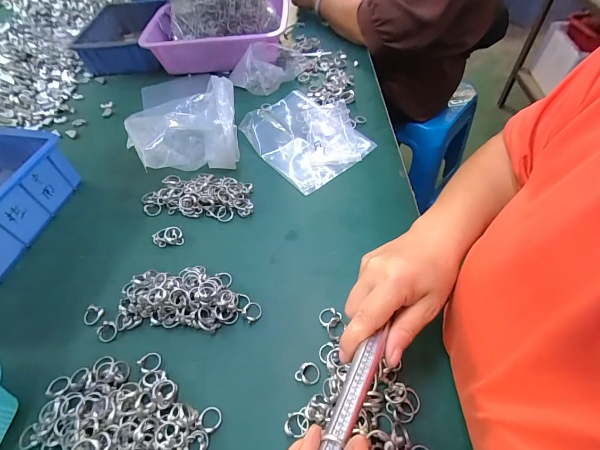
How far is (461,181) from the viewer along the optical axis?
0.339m

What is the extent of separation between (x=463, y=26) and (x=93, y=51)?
31.84 inches

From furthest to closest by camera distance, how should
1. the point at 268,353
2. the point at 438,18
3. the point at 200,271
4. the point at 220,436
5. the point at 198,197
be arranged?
the point at 438,18
the point at 198,197
the point at 200,271
the point at 268,353
the point at 220,436

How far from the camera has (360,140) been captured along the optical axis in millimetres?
522

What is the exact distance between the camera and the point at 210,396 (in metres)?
0.317

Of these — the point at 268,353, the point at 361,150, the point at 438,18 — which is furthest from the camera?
the point at 438,18

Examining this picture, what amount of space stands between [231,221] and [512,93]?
1.681 meters

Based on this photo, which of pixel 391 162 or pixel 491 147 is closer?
pixel 491 147

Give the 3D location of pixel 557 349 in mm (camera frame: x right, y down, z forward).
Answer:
(144, 70, 178)

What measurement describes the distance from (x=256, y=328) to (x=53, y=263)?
0.994 feet

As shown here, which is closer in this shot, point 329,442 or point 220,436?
point 329,442

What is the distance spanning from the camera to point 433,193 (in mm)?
1145

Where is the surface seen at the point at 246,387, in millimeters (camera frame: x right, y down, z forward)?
(-54, 164, 322)

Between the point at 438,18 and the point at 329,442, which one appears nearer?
the point at 329,442

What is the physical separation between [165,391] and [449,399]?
0.902 ft

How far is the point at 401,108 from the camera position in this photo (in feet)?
2.680

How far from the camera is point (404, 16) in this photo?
0.608m

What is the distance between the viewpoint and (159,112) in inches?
20.22

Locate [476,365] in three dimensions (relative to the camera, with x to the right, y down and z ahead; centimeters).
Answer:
(13.0, 10.4, 23.6)

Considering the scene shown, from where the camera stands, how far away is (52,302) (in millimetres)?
400

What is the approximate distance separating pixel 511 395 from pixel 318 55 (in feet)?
2.233

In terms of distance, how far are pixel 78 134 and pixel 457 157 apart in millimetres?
1171

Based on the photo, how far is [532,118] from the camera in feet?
0.950
